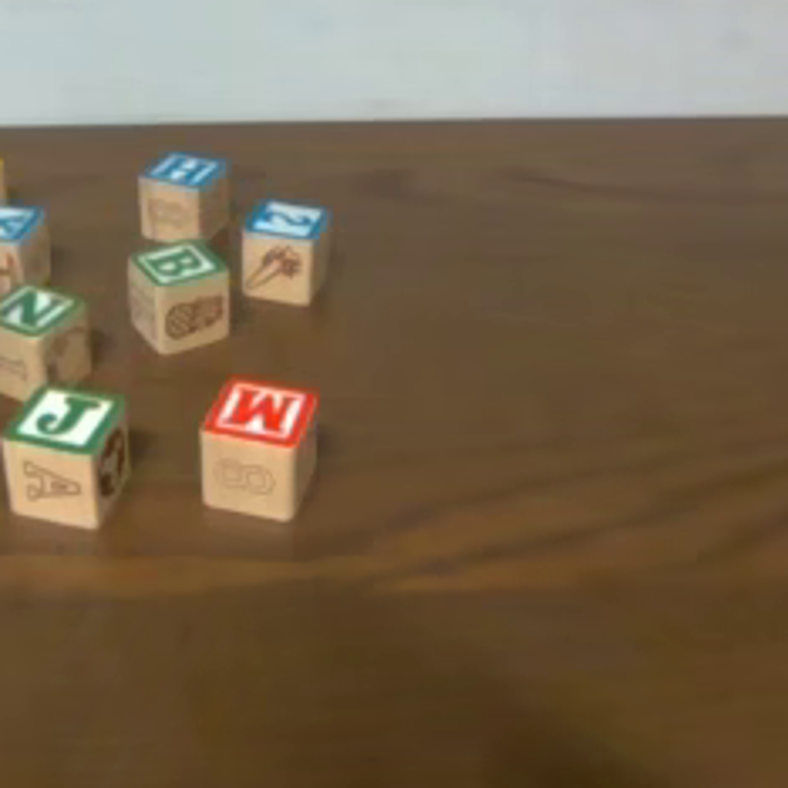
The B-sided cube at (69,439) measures 4.1 centimetres across.
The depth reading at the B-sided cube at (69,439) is 32.7 centimetres.
